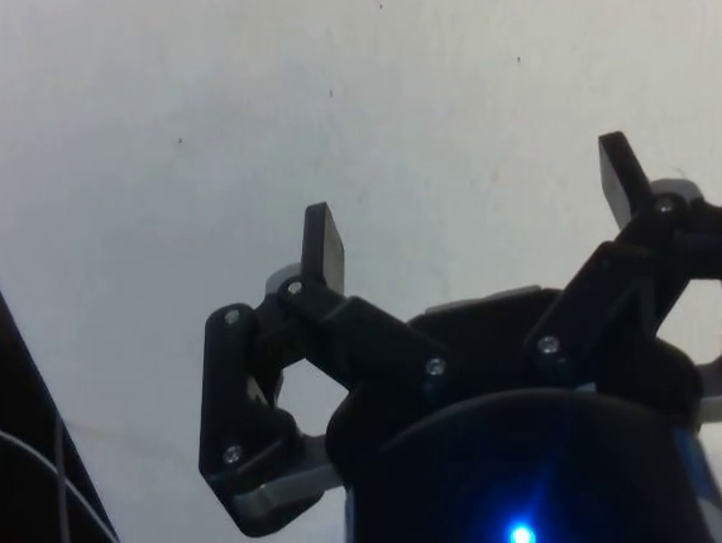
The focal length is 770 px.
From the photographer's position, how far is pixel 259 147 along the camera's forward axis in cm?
55.0

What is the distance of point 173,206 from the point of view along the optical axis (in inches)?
22.87

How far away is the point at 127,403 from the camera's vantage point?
27.63 inches

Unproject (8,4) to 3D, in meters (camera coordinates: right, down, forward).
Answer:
(-0.224, -0.170, 0.501)

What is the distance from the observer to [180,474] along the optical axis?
756mm

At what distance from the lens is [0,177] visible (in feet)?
1.877

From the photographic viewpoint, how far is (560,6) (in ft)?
1.598

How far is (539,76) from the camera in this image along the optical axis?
1.683 feet

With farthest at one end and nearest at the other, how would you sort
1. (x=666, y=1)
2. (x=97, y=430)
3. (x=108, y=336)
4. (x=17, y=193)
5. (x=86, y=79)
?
(x=97, y=430) > (x=108, y=336) > (x=17, y=193) > (x=86, y=79) > (x=666, y=1)

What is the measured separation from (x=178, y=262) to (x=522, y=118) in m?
0.284

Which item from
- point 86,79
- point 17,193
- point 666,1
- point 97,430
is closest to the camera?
point 666,1

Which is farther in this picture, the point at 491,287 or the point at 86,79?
the point at 491,287

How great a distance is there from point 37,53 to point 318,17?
7.42 inches

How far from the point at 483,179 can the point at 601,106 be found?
0.092 meters

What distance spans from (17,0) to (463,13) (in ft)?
0.928

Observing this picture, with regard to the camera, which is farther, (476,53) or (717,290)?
(717,290)

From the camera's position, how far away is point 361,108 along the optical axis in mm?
530

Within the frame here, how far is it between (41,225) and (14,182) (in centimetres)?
3.8

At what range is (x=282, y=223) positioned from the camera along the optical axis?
1.921 feet

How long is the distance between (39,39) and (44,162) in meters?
0.090

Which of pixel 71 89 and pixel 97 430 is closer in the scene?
pixel 71 89

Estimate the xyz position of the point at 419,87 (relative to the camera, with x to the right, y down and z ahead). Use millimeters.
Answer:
(39, -123, 520)

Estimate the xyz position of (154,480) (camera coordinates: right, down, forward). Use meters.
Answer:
(-0.204, 0.207, 0.764)
